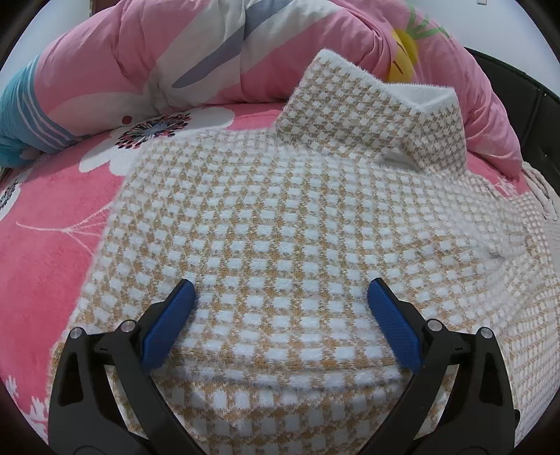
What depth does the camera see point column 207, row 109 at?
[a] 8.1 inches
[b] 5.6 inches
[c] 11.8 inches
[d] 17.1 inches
[c] 11.8 inches
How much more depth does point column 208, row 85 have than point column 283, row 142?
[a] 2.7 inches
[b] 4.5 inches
[a] 2.7 inches
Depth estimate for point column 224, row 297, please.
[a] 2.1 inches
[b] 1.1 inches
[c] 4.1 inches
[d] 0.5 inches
[c] 4.1 inches
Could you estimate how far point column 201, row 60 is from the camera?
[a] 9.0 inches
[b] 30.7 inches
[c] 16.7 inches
[a] 9.0 inches
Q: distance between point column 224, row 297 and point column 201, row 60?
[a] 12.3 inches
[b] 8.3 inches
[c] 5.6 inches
[a] 12.3 inches
